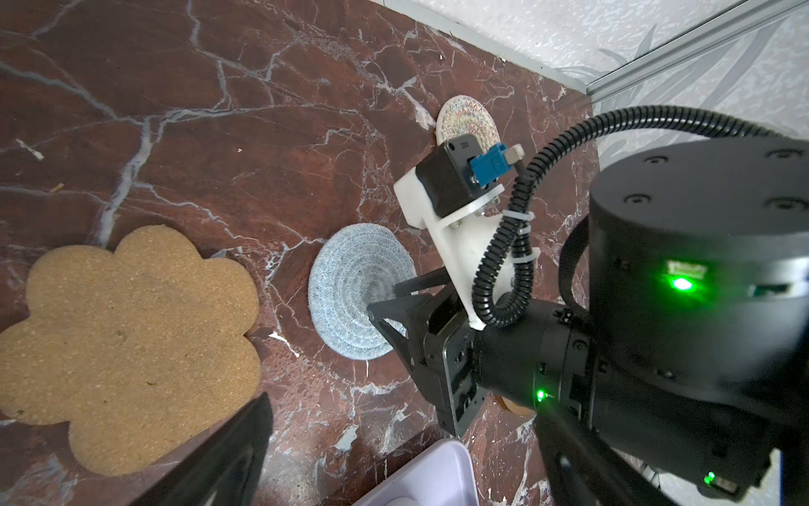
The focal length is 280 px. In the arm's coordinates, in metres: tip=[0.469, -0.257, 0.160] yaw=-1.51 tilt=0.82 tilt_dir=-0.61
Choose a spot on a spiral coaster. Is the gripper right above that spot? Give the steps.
Spiral coaster: at (466, 122)
Where the gripper would land: (292, 351)
Error right in the image ≈ 0.181 m
Error up in the image ≈ 0.224 m
Image right, in the arm's axes = (cos(yaw), sin(yaw)) = (cos(-1.51), sin(-1.51)) = (0.061, -0.998)
Image up, in the arm's axes = (-sin(yaw), cos(yaw)) = (0.998, 0.061)
Move = error right * image right + error up * image up = 0.181 * (0.061, -0.998) + 0.224 * (0.998, 0.061) = (0.235, -0.167) m
New position = tip + move = (0.469, -0.257) + (0.235, -0.167) = (0.704, -0.424) m
Distance to move = sqrt(0.235^2 + (-0.167)^2) = 0.288 m
Lined up (within 0.02 m)? 0.288 >= 0.02, so no
